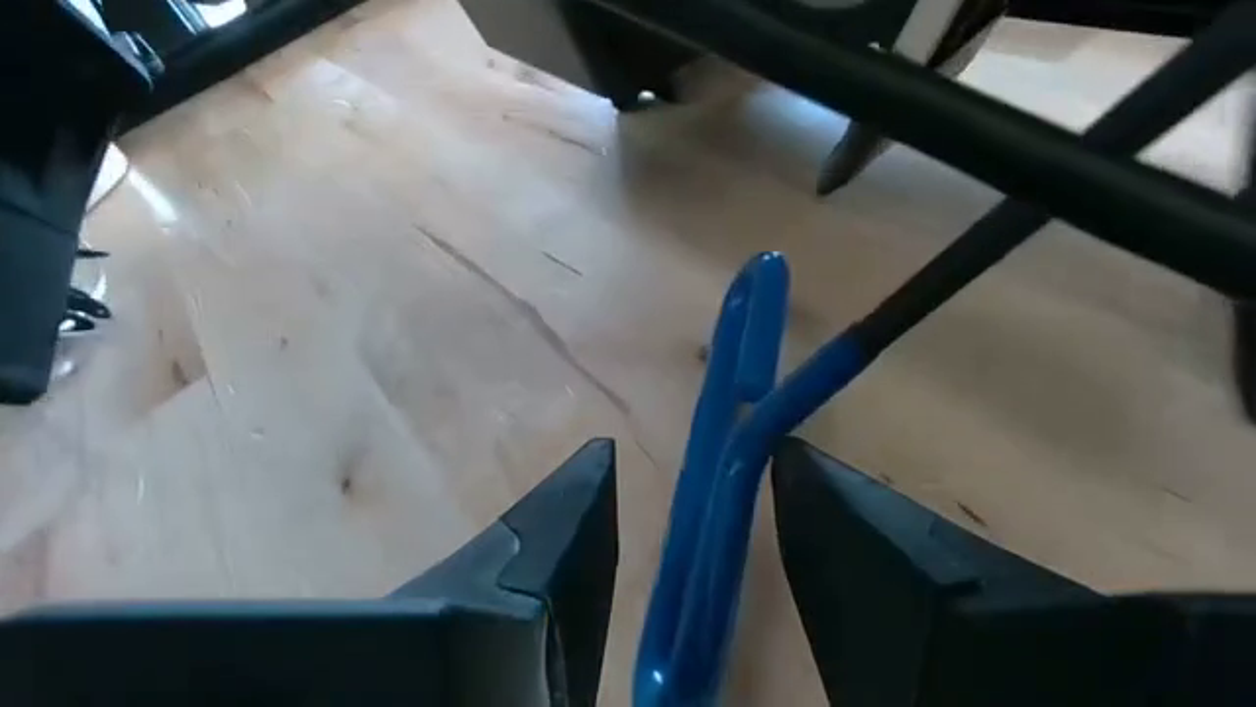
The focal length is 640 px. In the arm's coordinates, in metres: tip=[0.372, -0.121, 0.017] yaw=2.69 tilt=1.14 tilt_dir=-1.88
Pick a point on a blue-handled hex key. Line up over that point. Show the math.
Blue-handled hex key: at (717, 452)
Where the gripper would land: (708, 484)
Error right in the picture ≈ 0.001 m
Error up in the picture ≈ 0.011 m
Picture right, in the arm's axes = (cos(yaw), sin(yaw)) = (cos(2.69), sin(2.69)) = (-0.900, 0.436)
Picture up, in the arm's axes = (-sin(yaw), cos(yaw)) = (-0.436, -0.900)
Move = error right × picture right + error up × picture up = 0.001 × (-0.900, 0.436) + 0.011 × (-0.436, -0.900) = (-0.006, -0.009) m
Target = tip + move = (0.372, -0.121) + (-0.006, -0.009) = (0.366, -0.130) m
Distance to move = √((-0.006)² + (-0.009)²) = 0.011 m
Already lined up (within 0.02 m)? 0.011 < 0.02, so yes
